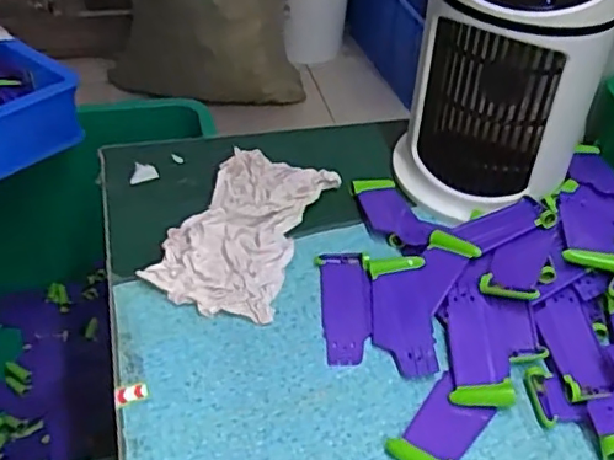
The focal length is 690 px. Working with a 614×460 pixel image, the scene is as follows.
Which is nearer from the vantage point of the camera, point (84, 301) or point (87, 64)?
point (84, 301)

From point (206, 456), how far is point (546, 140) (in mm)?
312

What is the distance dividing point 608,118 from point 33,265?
0.77 m

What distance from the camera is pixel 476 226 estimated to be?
49.6 cm

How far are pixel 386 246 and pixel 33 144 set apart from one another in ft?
1.32

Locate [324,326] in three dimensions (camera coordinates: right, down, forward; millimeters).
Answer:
(12, 63, 457)

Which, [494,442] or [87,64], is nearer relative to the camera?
[494,442]

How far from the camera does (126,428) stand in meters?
0.40

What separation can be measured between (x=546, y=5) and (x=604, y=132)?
0.654 ft

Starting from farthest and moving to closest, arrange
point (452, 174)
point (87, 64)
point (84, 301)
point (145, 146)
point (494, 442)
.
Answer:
point (87, 64), point (84, 301), point (145, 146), point (452, 174), point (494, 442)

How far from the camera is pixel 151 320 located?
1.488ft

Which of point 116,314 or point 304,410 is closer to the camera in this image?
point 304,410

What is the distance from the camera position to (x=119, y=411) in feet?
1.33

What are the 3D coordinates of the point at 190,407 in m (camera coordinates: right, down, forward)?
(-0.065, 0.101, 0.407)

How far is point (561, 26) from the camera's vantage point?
0.42m

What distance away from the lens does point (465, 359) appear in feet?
1.39

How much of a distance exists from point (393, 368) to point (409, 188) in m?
0.18

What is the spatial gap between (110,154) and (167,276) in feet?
0.55

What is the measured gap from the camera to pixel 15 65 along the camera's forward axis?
2.557ft

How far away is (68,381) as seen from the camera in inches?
34.57

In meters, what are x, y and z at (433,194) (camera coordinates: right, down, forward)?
(0.100, -0.028, 0.538)

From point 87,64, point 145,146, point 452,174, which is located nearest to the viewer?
point 452,174

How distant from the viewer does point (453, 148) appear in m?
0.52
